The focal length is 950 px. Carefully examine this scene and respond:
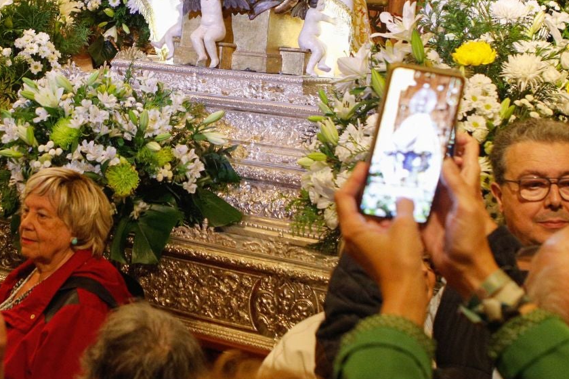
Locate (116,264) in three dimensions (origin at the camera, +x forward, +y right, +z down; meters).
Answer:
(3.74, -0.66, 0.29)

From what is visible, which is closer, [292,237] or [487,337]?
[487,337]

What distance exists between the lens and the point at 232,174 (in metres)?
4.32

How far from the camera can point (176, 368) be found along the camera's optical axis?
6.80 feet

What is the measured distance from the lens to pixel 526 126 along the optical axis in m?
2.89

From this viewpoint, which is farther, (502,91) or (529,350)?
(502,91)

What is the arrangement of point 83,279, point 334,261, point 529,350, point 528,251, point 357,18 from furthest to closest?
point 357,18
point 334,261
point 83,279
point 528,251
point 529,350

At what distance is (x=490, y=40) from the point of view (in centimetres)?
399

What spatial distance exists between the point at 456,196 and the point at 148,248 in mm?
2447

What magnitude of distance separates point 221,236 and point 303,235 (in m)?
0.36

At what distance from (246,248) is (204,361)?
5.12 ft

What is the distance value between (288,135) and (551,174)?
236 cm

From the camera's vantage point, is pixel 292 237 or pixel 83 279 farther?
pixel 292 237

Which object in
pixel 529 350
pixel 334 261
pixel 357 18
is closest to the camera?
pixel 529 350

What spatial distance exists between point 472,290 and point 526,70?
2597 mm

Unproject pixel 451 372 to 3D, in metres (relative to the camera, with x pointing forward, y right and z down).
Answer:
(1.57, 0.26, 0.28)

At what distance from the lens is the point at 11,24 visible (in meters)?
5.09

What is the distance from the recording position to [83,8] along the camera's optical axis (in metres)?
5.94

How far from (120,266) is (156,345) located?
1700mm

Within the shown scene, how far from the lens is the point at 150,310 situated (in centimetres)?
216

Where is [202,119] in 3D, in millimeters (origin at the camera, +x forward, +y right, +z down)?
(4338, -378, -321)

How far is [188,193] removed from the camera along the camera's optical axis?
4.00m

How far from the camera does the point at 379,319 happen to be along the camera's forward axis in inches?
48.6
